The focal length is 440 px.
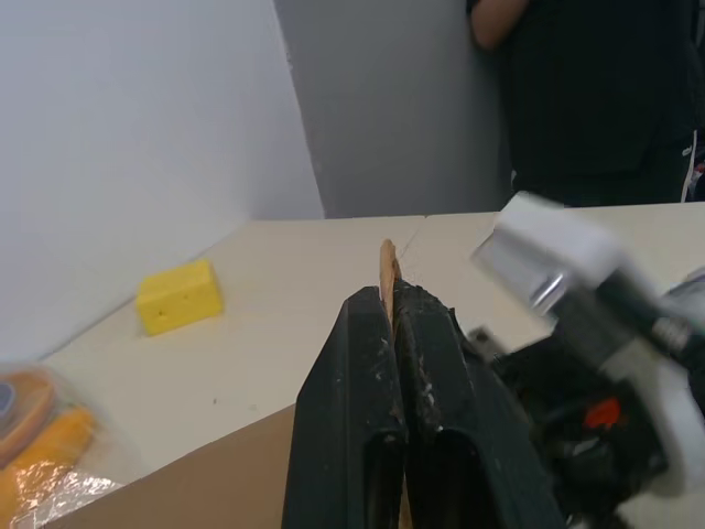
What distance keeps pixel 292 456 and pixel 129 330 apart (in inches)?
24.88

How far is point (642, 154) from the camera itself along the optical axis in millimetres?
901

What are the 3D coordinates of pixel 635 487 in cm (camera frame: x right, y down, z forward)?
(8.5, 7.2, 13.5)

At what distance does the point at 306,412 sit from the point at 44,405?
446 mm

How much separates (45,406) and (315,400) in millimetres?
446

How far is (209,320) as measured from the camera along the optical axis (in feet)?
1.901

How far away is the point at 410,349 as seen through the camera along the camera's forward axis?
6.7 centimetres

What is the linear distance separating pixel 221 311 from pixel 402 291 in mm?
545

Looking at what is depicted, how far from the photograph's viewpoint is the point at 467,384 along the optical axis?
61mm

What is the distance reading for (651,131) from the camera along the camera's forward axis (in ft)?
2.907

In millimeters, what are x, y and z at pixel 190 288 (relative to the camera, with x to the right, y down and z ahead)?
(-231, 39, 583)

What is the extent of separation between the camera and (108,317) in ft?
2.143

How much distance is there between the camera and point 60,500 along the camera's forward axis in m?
0.342

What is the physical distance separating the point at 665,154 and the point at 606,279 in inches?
38.90

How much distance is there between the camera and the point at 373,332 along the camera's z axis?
7.1cm

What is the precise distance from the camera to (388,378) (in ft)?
0.204

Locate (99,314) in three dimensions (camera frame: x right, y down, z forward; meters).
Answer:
(-0.405, 0.086, 0.661)

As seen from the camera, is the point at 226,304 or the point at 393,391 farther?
the point at 226,304
